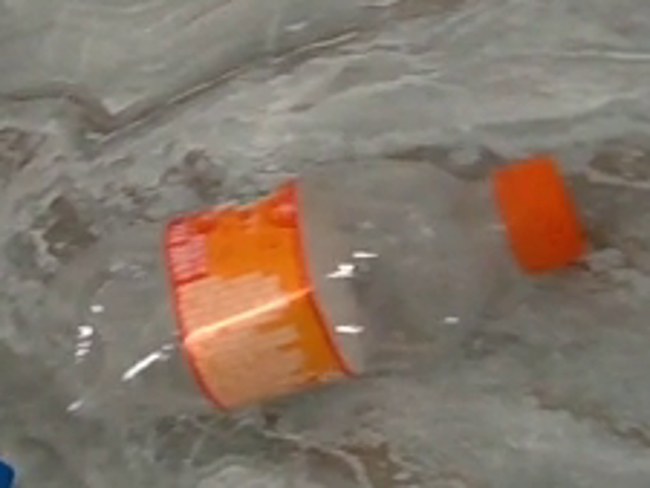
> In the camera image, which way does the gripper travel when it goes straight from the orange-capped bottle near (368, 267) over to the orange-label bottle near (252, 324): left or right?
left
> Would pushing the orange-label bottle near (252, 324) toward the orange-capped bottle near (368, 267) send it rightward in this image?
yes
